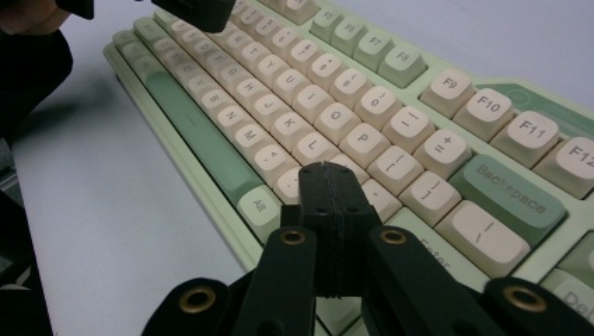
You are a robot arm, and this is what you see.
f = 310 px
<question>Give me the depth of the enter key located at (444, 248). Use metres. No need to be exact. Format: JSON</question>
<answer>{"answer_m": 0.11}</answer>
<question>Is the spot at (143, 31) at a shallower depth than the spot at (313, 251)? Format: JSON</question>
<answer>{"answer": false}</answer>
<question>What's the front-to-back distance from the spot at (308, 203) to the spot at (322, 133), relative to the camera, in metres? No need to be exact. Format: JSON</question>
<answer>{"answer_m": 0.08}</answer>
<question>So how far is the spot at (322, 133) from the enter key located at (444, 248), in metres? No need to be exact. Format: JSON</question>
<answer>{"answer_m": 0.08}</answer>
